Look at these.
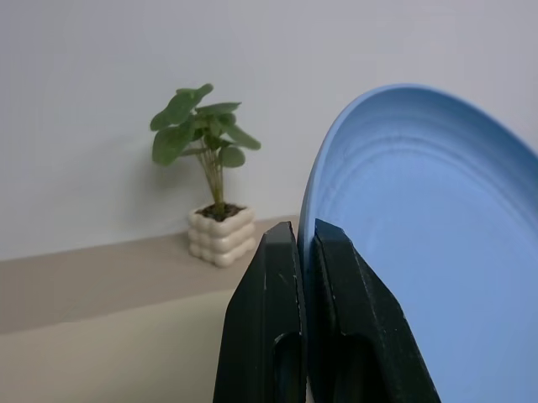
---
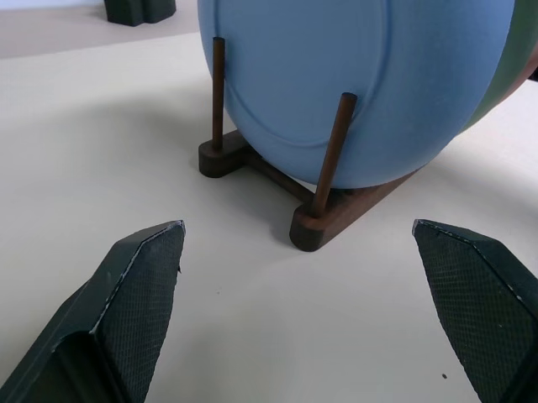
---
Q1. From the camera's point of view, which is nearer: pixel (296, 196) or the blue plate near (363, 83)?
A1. blue plate near (363, 83)

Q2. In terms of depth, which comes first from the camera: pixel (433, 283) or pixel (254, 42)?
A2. pixel (433, 283)

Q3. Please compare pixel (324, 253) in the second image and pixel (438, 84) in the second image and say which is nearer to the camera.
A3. pixel (438, 84) in the second image

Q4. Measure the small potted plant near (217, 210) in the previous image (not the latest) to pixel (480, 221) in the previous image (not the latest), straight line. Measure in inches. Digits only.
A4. 16.7

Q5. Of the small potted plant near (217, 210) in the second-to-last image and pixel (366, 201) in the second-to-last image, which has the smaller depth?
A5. pixel (366, 201) in the second-to-last image

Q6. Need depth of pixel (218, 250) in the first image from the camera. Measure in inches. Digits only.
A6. 20.6

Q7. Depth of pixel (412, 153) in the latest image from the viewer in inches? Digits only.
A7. 6.4

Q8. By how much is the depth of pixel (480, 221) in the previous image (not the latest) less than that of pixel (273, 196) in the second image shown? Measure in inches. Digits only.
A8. 2.7

